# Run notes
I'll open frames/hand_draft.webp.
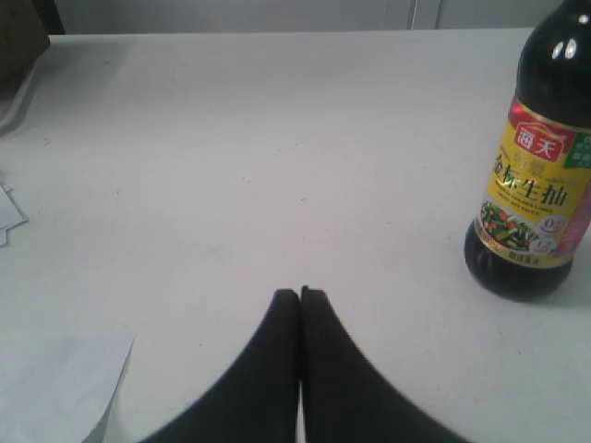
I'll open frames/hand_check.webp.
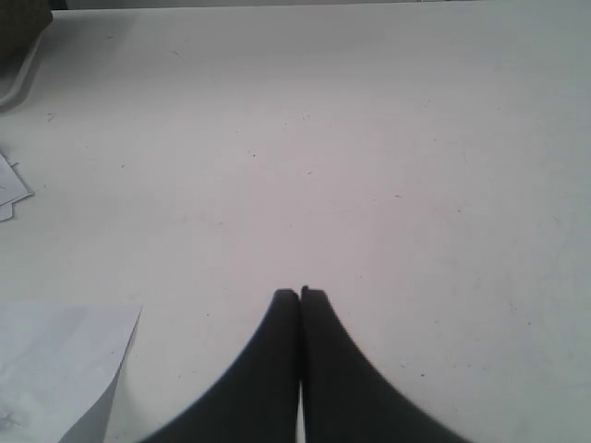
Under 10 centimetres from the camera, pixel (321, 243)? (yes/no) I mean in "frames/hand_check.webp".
No

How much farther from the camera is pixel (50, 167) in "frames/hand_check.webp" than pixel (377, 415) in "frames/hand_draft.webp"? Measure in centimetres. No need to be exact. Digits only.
33

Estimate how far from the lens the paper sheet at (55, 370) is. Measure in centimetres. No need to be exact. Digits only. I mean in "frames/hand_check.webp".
26

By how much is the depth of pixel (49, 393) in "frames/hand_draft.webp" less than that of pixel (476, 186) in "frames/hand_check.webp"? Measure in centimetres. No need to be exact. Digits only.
10

